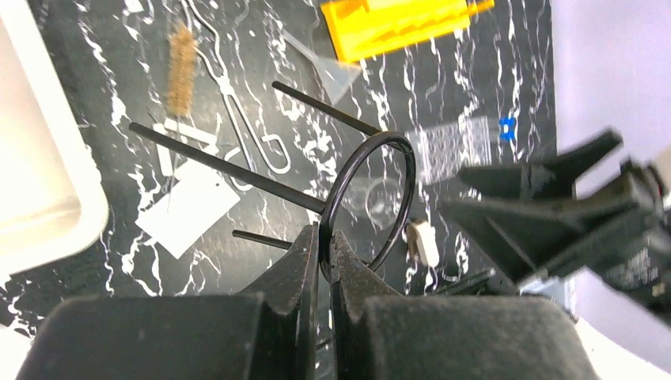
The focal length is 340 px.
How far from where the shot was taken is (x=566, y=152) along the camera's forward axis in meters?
0.27

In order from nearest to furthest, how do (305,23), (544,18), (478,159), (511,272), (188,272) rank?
1. (511,272)
2. (188,272)
3. (305,23)
4. (478,159)
5. (544,18)

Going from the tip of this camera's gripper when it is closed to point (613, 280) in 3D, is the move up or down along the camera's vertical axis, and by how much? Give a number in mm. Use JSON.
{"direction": "down", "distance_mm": 43}

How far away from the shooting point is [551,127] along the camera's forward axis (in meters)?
0.65

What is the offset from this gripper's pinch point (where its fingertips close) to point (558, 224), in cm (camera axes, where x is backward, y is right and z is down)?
(-7.1, 15.1, 0.2)

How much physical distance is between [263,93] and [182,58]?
0.10 metres

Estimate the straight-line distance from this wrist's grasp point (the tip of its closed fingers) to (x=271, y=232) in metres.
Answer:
0.29

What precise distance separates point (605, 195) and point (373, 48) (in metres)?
0.33

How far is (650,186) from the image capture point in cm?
20.4

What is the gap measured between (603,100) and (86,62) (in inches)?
30.38

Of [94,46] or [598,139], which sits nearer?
[598,139]

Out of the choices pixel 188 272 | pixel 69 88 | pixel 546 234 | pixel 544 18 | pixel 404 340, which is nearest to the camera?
pixel 404 340

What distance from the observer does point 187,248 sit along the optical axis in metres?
0.39

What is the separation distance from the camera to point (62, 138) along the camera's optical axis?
213 mm

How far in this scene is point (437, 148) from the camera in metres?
0.53

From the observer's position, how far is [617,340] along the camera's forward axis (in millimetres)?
690

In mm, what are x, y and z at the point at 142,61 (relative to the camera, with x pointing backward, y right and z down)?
(-353, -194, -138)

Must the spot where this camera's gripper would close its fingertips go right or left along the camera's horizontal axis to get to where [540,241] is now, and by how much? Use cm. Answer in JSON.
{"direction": "right", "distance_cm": 14.7}

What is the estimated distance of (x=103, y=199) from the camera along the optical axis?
23.2cm

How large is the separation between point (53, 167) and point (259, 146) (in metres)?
0.20

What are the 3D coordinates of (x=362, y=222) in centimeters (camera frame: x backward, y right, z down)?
(-48.9, 4.8, 4.2)

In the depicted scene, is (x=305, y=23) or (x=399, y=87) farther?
(x=399, y=87)

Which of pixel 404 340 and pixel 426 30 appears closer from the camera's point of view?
pixel 404 340

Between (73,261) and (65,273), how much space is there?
0.55 inches

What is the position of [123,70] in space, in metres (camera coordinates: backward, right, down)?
(-0.346, -0.211, -0.125)

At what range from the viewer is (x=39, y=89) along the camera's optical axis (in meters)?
0.21

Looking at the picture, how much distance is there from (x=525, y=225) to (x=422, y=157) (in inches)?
11.55
